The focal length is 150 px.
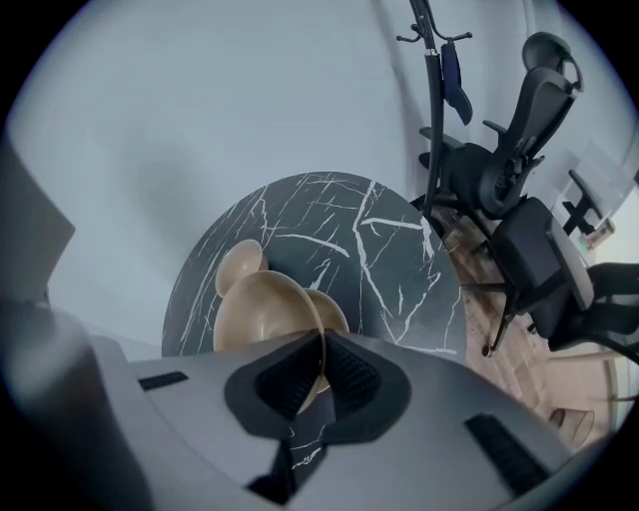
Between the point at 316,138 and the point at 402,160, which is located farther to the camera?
the point at 402,160

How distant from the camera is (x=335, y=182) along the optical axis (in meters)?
0.36

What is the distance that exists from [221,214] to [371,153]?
2.502 ft

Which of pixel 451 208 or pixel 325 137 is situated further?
pixel 451 208

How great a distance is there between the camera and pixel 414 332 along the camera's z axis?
153 millimetres

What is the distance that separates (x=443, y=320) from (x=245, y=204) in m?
0.61

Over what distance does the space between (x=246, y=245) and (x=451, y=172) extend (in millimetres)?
914

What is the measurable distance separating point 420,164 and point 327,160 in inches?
26.77

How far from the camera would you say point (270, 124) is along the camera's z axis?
436 mm

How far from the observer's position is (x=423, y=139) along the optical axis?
66.9 centimetres

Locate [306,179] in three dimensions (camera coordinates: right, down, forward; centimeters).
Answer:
(-4.7, -23.1, 42.4)

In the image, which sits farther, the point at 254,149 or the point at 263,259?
the point at 254,149

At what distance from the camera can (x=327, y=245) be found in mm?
266

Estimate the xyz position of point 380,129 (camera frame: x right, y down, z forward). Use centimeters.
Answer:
(28.7, -61.4, 57.6)

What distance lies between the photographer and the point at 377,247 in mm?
228

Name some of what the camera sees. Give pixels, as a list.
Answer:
- tan bowl [263, 313]

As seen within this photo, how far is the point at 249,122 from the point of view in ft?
1.32

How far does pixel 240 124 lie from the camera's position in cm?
39.5
